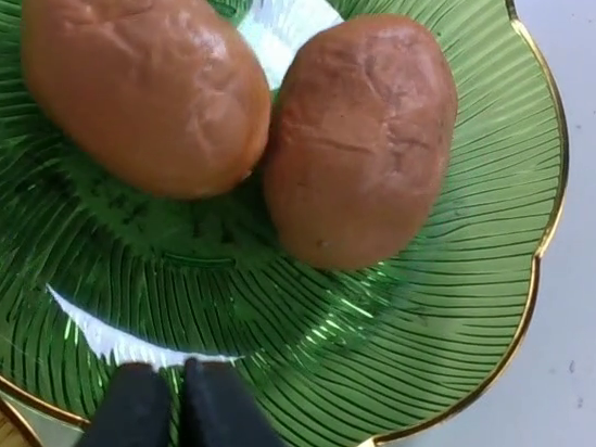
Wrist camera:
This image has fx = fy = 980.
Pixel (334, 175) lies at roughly 0.284 m from the camera.
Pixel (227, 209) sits 0.338 m from the camera.
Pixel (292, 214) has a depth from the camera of 0.288 m.
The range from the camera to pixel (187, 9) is 0.266 m.
